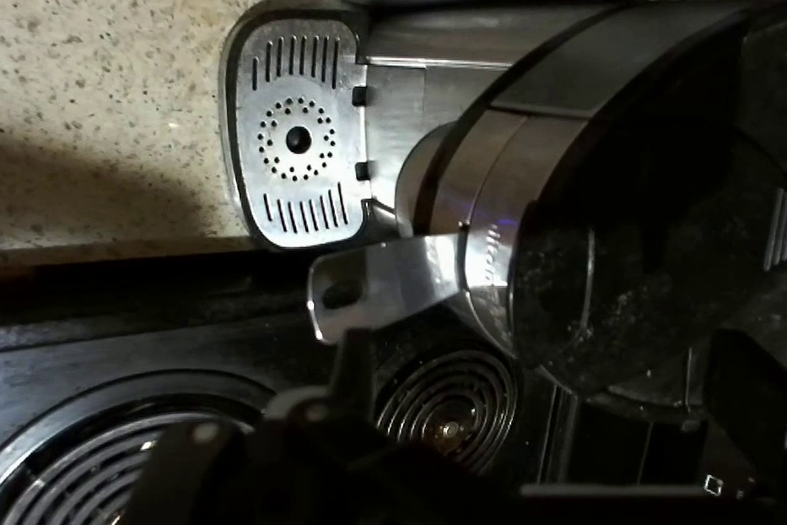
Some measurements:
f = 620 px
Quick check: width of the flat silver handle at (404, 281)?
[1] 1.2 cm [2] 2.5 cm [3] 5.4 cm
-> 2
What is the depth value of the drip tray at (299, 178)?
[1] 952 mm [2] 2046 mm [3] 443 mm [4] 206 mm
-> 3
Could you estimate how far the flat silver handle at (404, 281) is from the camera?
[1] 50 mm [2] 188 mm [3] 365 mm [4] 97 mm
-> 2
